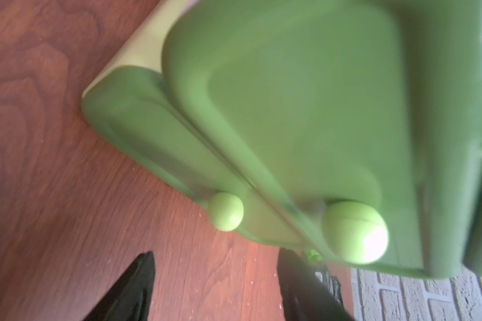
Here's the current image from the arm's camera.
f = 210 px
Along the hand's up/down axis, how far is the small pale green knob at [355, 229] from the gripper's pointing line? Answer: Up 0.025 metres.
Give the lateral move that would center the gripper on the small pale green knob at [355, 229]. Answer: Right 0.050 metres.
